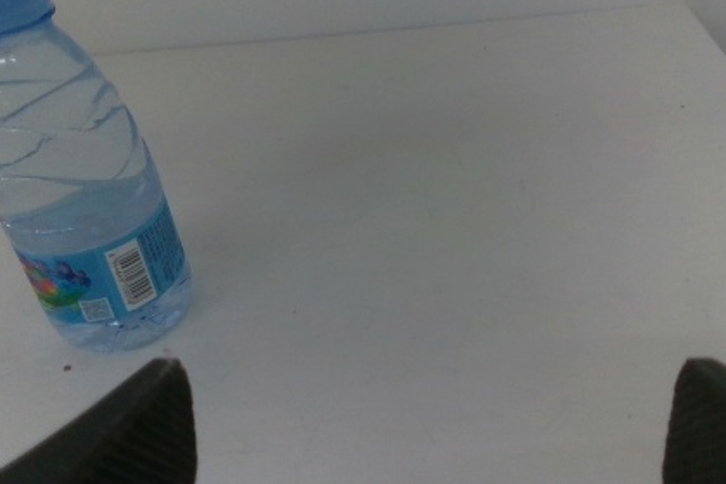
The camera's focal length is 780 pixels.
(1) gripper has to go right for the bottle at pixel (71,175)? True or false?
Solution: False
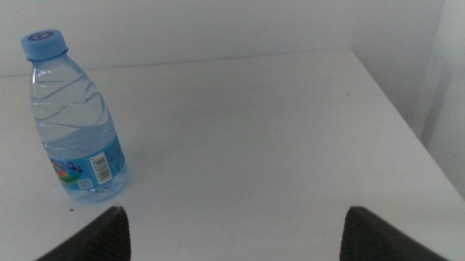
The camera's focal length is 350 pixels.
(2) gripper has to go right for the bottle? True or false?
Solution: False
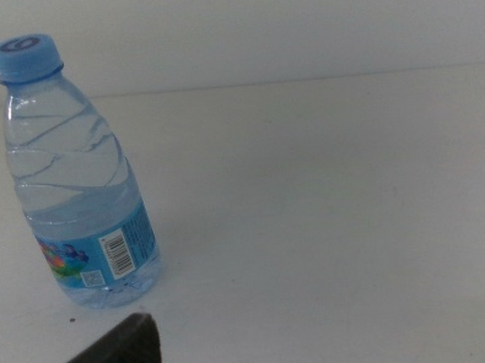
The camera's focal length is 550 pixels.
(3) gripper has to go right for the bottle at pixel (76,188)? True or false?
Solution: False
